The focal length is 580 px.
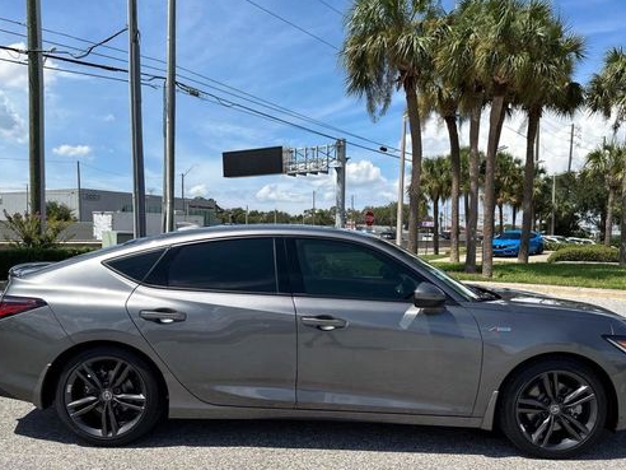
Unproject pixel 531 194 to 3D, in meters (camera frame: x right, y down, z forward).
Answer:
(8.74, -1.62, 23.25)

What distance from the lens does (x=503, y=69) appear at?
16669 millimetres

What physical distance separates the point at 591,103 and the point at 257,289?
22.8 meters

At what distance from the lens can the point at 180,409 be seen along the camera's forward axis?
3.82m

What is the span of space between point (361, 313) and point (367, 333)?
5.0 inches

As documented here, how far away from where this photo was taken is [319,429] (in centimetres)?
418

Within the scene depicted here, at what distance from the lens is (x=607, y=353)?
3664 millimetres

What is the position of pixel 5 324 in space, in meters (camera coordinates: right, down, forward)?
(-2.09, 0.61, 3.91)

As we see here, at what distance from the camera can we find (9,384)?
3.88m

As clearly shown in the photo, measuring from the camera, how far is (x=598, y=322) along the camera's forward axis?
12.4ft

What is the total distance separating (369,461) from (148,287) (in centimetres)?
187

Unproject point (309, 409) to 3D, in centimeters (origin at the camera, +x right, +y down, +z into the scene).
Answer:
(-2, 115, 376)

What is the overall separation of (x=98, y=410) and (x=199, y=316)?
95cm

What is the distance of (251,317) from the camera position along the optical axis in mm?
3760

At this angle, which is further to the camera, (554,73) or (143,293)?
(554,73)

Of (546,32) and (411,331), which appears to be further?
(546,32)

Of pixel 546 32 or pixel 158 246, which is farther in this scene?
pixel 546 32

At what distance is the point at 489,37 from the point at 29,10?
43.1ft

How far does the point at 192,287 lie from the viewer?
3920mm

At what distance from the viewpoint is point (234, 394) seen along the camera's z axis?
12.4 feet

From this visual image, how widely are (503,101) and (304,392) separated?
1767 cm
